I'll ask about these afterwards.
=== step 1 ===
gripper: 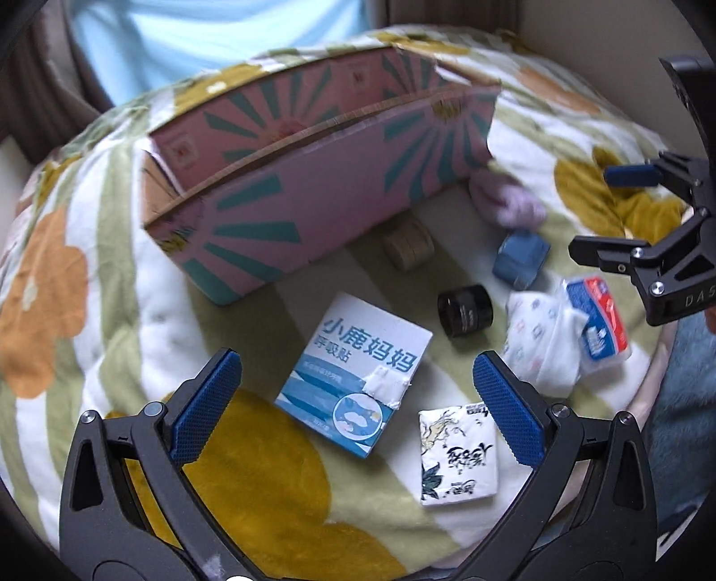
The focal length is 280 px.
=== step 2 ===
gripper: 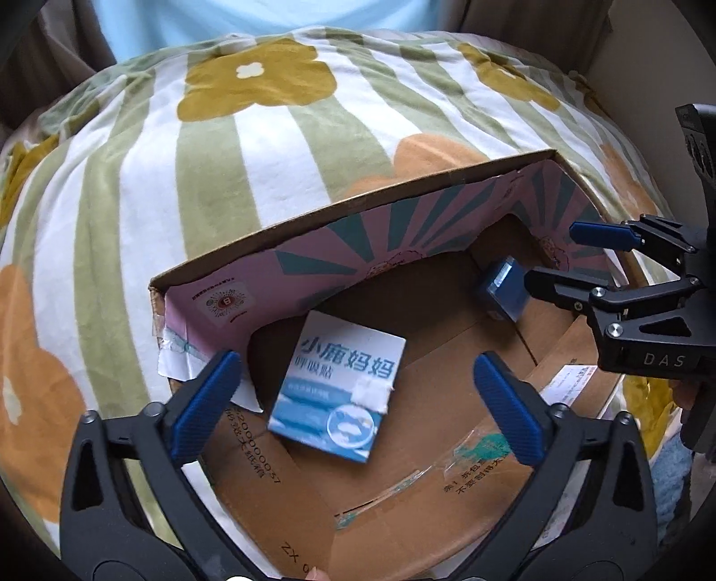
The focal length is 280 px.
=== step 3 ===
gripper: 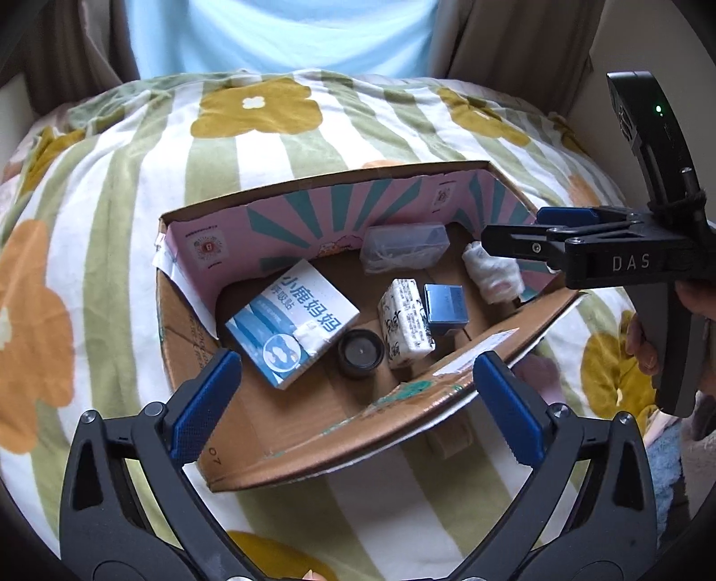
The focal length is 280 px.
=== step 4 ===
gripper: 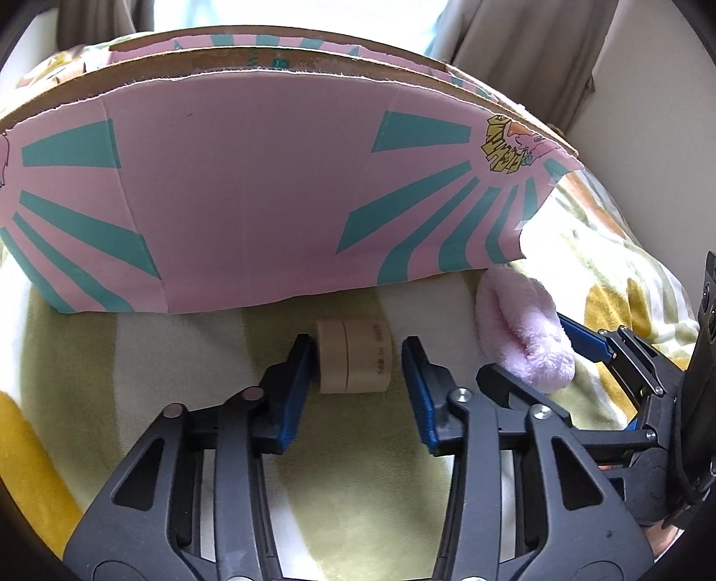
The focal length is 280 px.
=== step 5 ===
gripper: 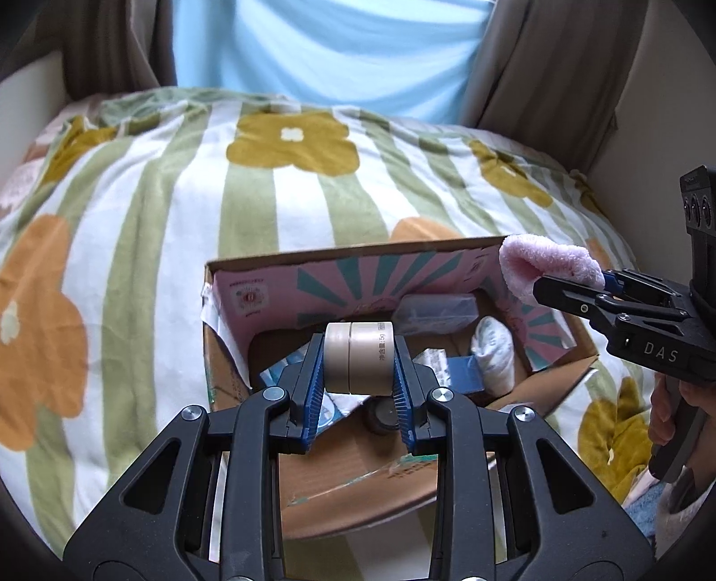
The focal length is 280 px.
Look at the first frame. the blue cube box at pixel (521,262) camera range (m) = 0.188
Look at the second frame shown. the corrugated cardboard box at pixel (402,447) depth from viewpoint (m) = 0.170
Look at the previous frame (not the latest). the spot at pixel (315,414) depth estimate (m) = 0.107
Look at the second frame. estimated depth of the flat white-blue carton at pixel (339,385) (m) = 0.156
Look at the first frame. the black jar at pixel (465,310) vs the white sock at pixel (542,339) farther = black jar
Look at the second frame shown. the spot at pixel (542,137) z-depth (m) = 0.366
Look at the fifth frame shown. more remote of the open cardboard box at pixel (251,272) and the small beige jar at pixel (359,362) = open cardboard box
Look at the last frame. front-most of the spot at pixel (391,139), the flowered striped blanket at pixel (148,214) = flowered striped blanket at pixel (148,214)
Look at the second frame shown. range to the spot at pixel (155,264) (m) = 0.185
